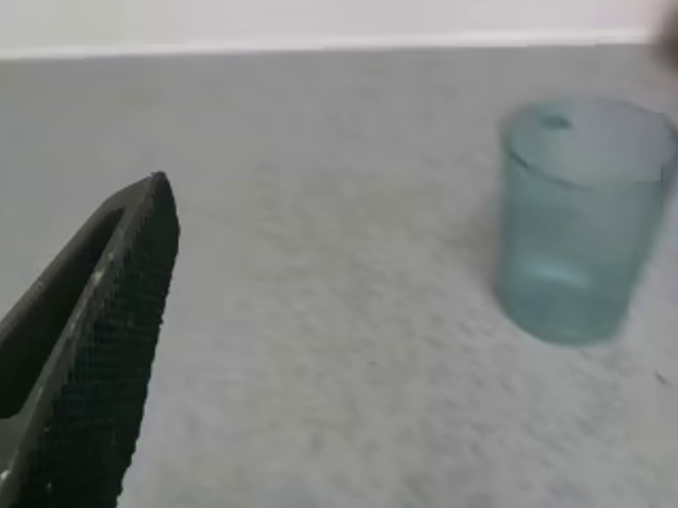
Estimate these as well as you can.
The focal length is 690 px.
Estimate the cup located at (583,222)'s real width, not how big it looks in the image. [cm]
8 centimeters
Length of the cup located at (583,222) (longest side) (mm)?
131 millimeters
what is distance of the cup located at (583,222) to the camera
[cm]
31 centimeters
